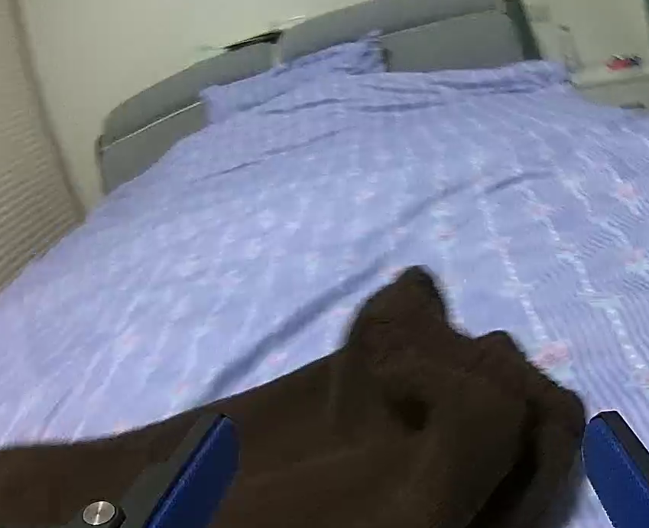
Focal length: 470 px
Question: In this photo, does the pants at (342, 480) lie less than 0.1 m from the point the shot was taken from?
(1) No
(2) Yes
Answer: 1

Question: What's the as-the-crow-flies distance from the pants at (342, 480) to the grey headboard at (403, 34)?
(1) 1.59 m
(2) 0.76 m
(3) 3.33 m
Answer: 1

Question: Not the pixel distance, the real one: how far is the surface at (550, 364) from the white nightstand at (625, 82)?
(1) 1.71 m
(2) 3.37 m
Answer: 1

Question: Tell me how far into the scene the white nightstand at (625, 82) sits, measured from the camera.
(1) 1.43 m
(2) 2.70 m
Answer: 1

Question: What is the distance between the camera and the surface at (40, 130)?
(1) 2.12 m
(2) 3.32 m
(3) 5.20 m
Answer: 1

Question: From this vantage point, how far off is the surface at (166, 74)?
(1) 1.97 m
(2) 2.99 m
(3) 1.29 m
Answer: 1

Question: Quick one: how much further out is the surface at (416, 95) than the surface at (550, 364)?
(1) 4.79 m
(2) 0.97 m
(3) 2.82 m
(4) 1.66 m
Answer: 2

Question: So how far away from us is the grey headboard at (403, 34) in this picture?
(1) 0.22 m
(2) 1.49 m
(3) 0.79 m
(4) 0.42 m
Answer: 2

